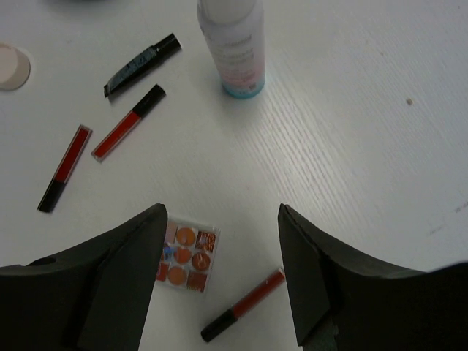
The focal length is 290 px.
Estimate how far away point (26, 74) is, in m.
0.327
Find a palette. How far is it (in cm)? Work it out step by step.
Location: (191, 243)
Edge pixels: (180, 288), (194, 224)
Apparent size = sqrt((194 - 180)^2 + (288 - 224)^2) = 66 px
Physical size ≈ 6.7 cm
Depth = focal length * physical size / apparent size = 290 * 6.7 / 66 = 29.4 cm
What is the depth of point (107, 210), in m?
0.309
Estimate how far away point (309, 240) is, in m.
0.097
